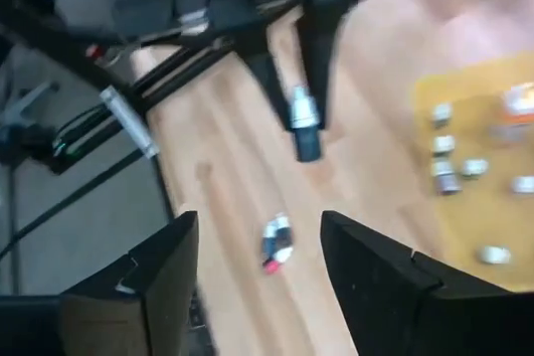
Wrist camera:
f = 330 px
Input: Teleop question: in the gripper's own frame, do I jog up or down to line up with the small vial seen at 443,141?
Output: Down.
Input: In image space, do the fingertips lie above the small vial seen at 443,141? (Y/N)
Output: N.
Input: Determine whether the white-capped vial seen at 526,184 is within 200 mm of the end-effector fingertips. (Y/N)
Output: N.
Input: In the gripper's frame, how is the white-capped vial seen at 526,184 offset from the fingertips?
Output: Right: 318 mm, down: 85 mm, forward: 242 mm.
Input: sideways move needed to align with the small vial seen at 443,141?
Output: Right: 245 mm.
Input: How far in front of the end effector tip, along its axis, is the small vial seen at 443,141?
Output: 291 mm.
